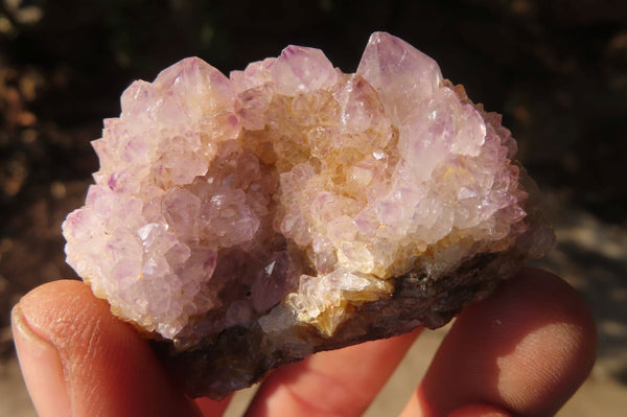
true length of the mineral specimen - 6 cm
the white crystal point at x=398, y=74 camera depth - 12 cm
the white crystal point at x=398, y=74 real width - 1 cm
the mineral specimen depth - 12 cm
